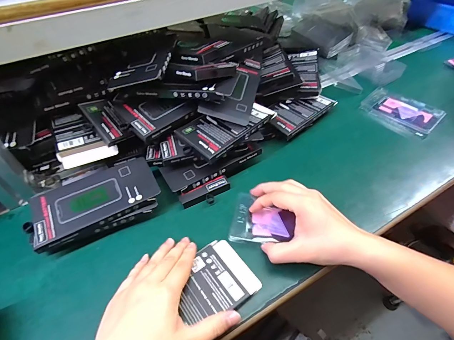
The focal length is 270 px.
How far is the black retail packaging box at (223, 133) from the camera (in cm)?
40.2
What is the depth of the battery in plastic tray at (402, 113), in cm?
50.7
